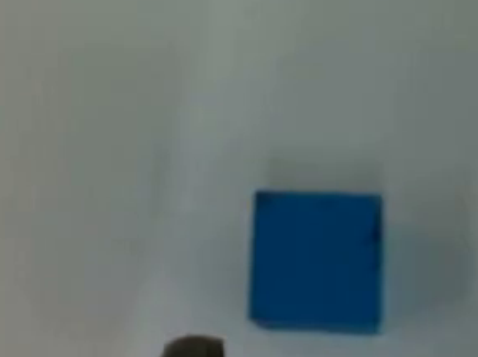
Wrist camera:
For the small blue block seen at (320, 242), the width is 4.8 cm.
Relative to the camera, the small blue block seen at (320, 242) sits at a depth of 37.6 cm.
